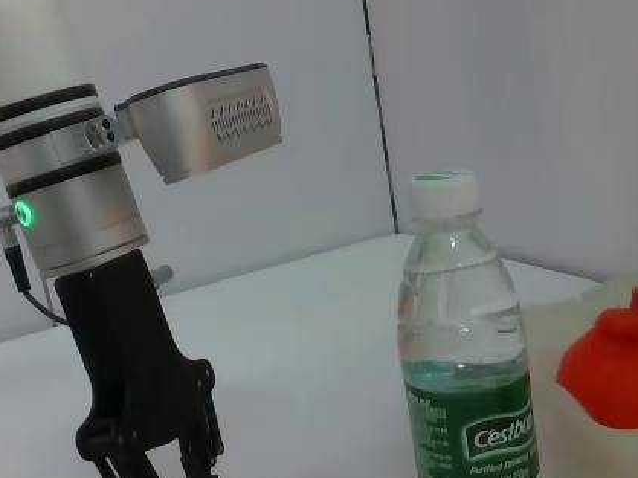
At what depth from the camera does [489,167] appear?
90.5 cm

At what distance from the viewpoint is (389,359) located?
2.292 feet

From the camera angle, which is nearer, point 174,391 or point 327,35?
point 174,391

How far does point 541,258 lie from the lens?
877 mm

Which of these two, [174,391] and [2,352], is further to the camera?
[2,352]

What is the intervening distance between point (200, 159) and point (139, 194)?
54.7cm

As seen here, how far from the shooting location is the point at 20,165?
41.8 centimetres

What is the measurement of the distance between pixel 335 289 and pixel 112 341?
0.485 meters

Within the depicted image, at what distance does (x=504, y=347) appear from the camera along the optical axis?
1.379 feet

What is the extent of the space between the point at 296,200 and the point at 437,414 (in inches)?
24.27

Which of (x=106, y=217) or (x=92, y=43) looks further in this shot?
(x=92, y=43)

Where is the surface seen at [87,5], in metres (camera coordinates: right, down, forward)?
(-0.224, -0.227, 0.898)

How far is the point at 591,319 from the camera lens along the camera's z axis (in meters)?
0.586

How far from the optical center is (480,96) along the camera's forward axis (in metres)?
0.890

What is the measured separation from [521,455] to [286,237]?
62.0 cm

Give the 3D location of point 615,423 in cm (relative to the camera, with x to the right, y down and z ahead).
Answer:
(15.7, 9.8, 49.6)

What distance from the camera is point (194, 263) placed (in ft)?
3.251

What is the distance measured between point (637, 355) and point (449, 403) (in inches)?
5.42

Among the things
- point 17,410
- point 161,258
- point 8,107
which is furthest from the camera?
point 161,258

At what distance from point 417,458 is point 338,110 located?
0.625 metres

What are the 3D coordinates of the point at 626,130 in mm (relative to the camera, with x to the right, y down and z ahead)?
(243, -86, 742)

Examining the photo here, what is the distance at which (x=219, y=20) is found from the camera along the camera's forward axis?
951mm

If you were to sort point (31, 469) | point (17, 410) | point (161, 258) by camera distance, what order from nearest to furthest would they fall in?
point (31, 469)
point (17, 410)
point (161, 258)
